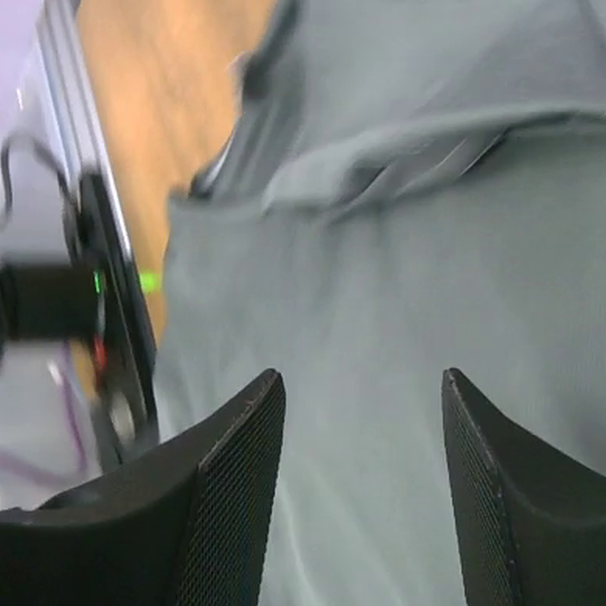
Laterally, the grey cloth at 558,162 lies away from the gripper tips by six centimetres right.
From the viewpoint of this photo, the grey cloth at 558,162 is eighteen centimetres away.
